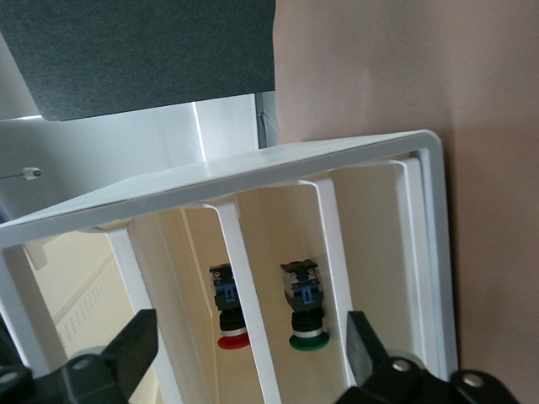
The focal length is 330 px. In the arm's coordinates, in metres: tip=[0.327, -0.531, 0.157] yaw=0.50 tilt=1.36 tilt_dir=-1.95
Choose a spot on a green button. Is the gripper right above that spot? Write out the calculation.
Green button: at (305, 305)
Where the gripper would land: (515, 252)
Error right in the image ~ -0.063 m
Error up in the image ~ -0.113 m
Image right, in the arm's axes = (cos(yaw), sin(yaw)) = (cos(0.50), sin(0.50)) = (0.878, 0.479)
Image up, in the arm's axes = (-sin(yaw), cos(yaw)) = (-0.479, 0.878)
Move = error right * image right + error up * image up = -0.063 * (0.878, 0.479) + (-0.113) * (-0.479, 0.878) = (-0.001, -0.129) m
Goal = tip + move = (0.327, -0.531) + (-0.001, -0.129) = (0.326, -0.660) m
Distance to move = sqrt((-0.001)**2 + (-0.129)**2) = 0.129 m
Lined up (within 0.02 m)? 0.129 >= 0.02, so no
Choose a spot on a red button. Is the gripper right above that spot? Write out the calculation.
Red button: at (229, 307)
Where the gripper would land: (515, 252)
Error right in the image ~ -0.086 m
Error up in the image ~ -0.122 m
Image right, in the arm's axes = (cos(yaw), sin(yaw)) = (cos(0.50), sin(0.50)) = (0.878, 0.479)
Image up, in the arm's axes = (-sin(yaw), cos(yaw)) = (-0.479, 0.878)
Move = error right * image right + error up * image up = -0.086 * (0.878, 0.479) + (-0.122) * (-0.479, 0.878) = (-0.017, -0.148) m
Goal = tip + move = (0.327, -0.531) + (-0.017, -0.148) = (0.310, -0.679) m
Distance to move = sqrt((-0.017)**2 + (-0.148)**2) = 0.149 m
Lined up (within 0.02 m)? 0.149 >= 0.02, so no
